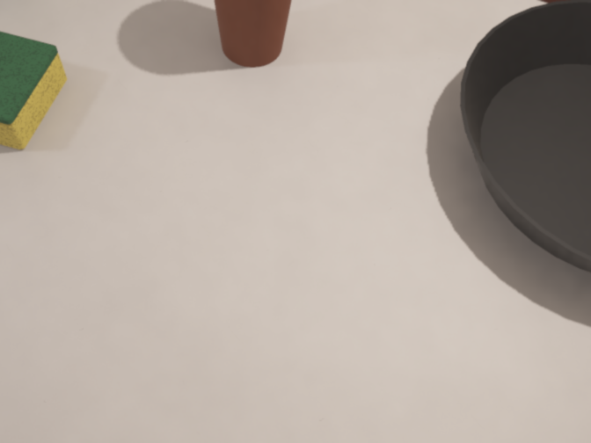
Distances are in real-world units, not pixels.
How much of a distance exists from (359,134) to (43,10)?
0.271 meters

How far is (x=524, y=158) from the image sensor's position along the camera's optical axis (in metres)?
0.467

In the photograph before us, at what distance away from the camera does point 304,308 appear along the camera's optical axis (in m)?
0.402

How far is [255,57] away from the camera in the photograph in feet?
1.602

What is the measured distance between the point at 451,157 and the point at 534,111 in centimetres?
8.0

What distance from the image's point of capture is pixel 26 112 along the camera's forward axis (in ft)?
1.424

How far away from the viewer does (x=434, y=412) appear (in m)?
0.375

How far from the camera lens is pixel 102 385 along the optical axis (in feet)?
1.210

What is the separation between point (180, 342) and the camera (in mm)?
385

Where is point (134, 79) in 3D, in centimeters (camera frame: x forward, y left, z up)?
(48.5, 12.1, 10.7)

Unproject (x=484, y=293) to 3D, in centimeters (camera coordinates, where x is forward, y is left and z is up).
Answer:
(41.6, -12.1, -4.6)

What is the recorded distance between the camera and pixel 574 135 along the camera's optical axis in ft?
1.580

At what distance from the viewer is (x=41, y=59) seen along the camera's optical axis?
443 mm

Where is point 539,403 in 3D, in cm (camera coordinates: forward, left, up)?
(38.2, -14.3, -10.7)
